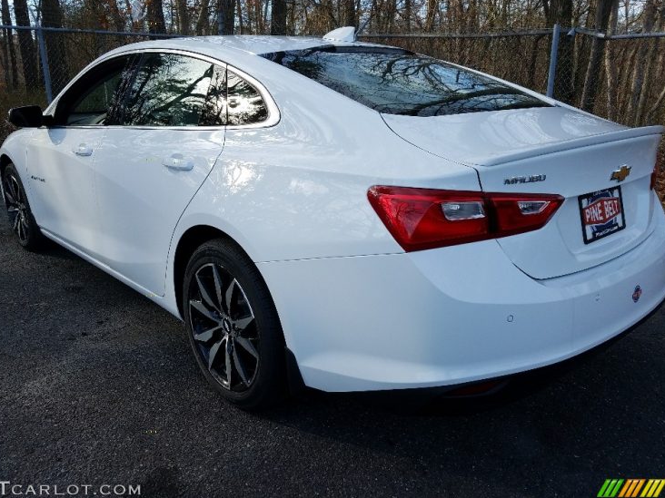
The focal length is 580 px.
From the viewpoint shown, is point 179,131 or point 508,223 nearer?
point 508,223

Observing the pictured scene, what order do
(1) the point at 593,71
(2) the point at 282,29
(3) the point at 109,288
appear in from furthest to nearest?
(2) the point at 282,29
(1) the point at 593,71
(3) the point at 109,288

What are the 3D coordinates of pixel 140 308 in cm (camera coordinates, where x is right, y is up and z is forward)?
(-122, -38, 370)

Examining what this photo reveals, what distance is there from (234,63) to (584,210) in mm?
1648

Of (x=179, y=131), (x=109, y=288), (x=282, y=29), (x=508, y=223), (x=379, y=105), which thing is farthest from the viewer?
(x=282, y=29)

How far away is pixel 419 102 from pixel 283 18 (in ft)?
37.7

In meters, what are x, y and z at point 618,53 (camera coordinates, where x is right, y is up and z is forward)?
(4.12, 2.82, 8.47)

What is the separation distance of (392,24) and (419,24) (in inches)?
31.1

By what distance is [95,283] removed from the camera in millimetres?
4108

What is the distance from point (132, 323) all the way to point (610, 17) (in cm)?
1270

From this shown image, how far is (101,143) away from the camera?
325cm

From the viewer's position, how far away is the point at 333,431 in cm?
248

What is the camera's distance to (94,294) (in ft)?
12.9

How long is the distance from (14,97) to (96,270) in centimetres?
757

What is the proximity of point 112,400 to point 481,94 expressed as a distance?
2.21 m

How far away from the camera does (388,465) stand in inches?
89.2

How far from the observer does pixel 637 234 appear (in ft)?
7.81

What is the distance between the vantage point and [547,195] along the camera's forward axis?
195 cm

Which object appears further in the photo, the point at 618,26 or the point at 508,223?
the point at 618,26

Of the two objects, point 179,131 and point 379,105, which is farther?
point 179,131

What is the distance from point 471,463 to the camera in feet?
7.49

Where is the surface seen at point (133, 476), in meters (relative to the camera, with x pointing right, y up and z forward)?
(-0.75, -0.86, 2.20)

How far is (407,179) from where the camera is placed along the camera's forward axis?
6.16 feet
